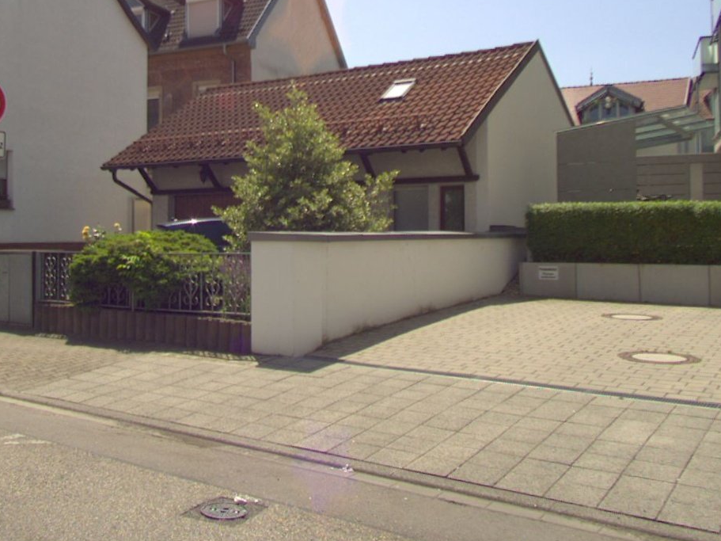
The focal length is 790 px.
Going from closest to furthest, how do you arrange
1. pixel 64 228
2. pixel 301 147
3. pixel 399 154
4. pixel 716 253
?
pixel 301 147 → pixel 716 253 → pixel 399 154 → pixel 64 228

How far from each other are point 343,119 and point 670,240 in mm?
6295

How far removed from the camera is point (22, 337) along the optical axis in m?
10.1

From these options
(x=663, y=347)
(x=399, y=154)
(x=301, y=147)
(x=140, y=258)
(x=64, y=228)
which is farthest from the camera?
(x=64, y=228)

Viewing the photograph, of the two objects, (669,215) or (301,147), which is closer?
(301,147)

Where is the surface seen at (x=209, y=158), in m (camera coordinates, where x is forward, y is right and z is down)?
(16.74, -3.26, -2.35)

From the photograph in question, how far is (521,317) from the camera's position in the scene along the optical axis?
1136 centimetres

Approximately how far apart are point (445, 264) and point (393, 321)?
1.98m

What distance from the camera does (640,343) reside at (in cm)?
948

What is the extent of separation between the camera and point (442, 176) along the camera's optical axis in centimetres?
1590

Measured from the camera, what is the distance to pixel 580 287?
47.1 feet

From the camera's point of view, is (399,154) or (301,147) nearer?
(301,147)

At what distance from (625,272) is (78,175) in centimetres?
1384

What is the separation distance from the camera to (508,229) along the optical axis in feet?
53.4

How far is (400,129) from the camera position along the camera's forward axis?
15.5m

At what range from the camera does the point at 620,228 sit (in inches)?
557

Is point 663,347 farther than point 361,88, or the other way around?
point 361,88

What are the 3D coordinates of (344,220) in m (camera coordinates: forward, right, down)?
(11.86, -0.25, -0.72)

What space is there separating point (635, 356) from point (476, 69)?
1020 cm

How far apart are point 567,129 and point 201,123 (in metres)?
8.45

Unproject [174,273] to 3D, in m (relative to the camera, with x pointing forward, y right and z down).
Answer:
(9.65, -2.32, 0.05)

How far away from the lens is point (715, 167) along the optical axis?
23488 mm

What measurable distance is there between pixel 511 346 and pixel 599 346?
92cm
